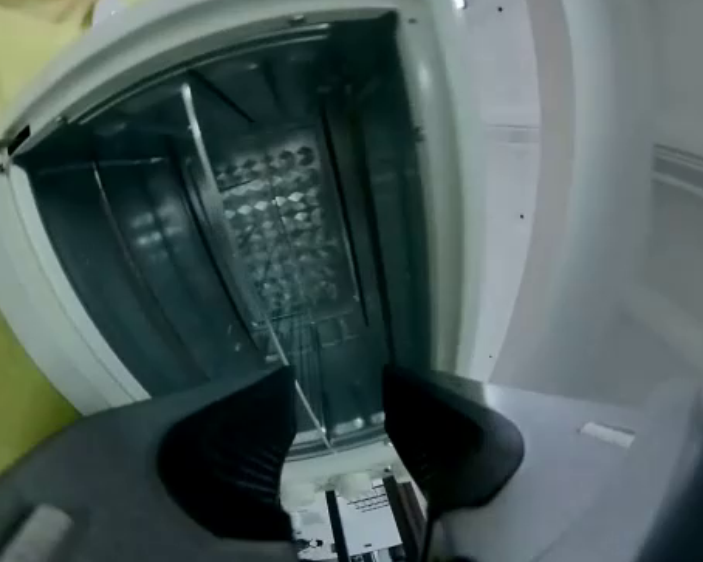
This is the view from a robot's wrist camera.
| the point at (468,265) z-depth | 12.7 centimeters |
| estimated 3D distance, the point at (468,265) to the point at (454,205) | 3.8 centimeters |
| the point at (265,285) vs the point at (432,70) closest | the point at (432,70) |
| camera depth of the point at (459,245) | 12.1 centimeters |
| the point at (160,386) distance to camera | 14.8 centimeters |
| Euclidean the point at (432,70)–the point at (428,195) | 6.0 centimeters |
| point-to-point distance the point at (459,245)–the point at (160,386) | 23.5 centimeters |
